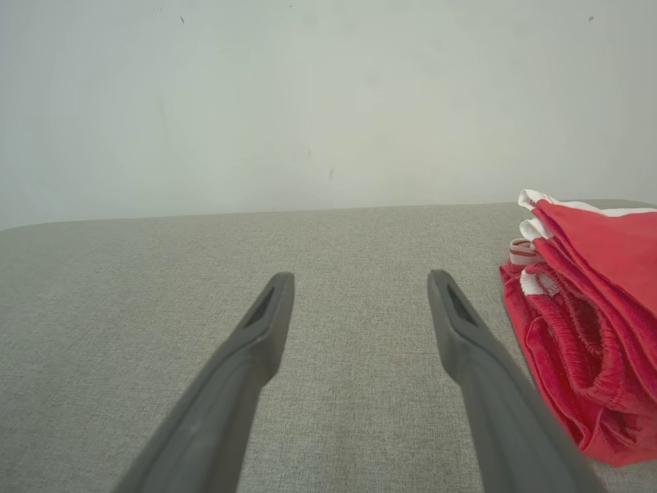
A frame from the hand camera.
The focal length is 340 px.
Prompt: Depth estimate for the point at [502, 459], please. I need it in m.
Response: 0.057 meters

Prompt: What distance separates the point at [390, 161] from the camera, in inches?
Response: 22.2 inches

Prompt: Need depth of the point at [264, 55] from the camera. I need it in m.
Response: 0.523 meters

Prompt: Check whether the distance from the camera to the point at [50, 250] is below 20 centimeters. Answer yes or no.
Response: no

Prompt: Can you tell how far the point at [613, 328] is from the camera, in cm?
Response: 14.6 centimeters

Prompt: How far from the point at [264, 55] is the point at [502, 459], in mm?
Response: 578 millimeters

